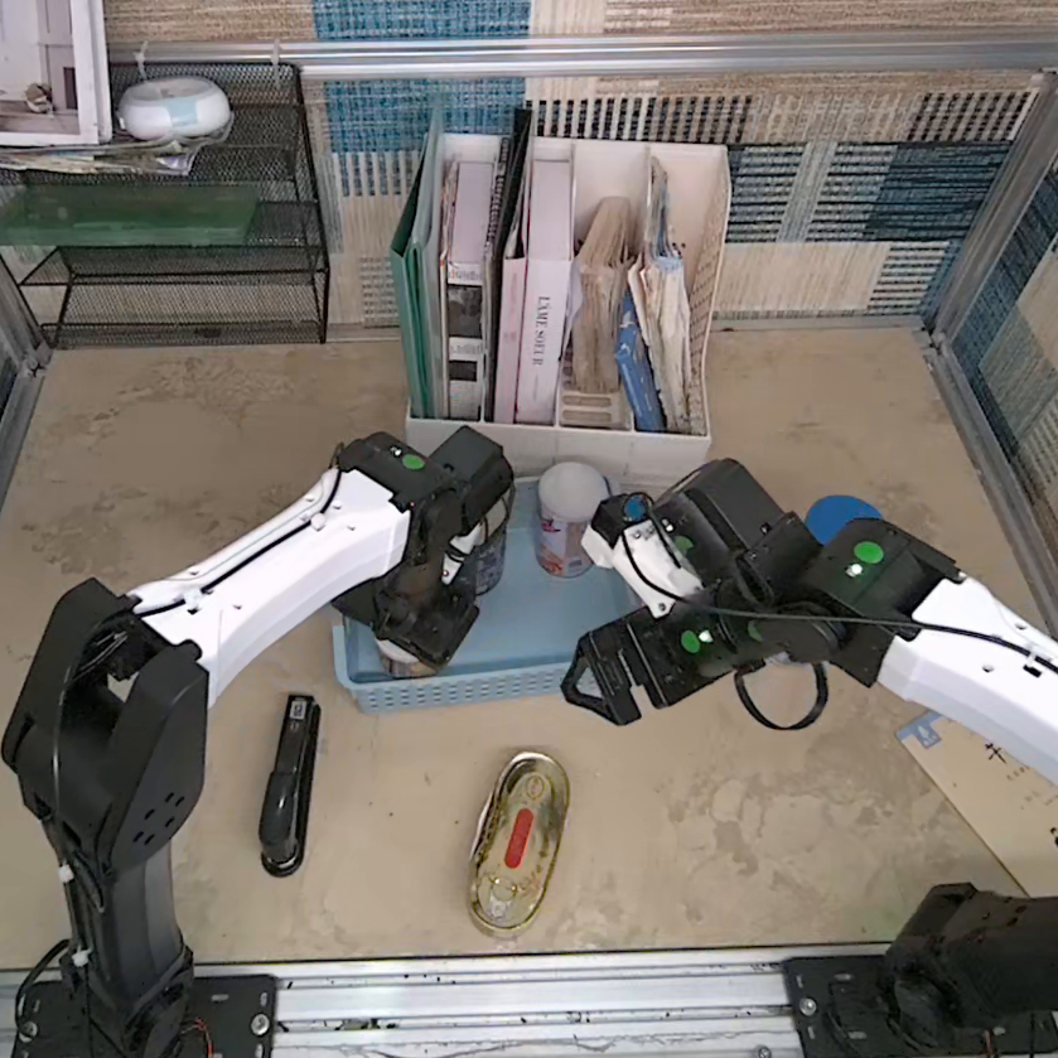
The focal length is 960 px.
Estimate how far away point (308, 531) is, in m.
0.57
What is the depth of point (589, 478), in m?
0.95
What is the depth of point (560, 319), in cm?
98.0
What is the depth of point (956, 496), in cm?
107.8
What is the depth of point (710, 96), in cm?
102.8
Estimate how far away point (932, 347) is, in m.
1.24
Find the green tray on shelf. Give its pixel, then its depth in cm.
(159, 216), 104.1 cm
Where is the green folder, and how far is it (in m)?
(416, 251), 0.867 m
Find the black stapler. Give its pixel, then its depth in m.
(285, 812), 0.816 m
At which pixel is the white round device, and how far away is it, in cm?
(165, 109), 86.9 cm
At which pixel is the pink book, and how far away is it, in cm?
(535, 318), 97.7 cm
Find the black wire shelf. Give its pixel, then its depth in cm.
(197, 216), 104.8 cm
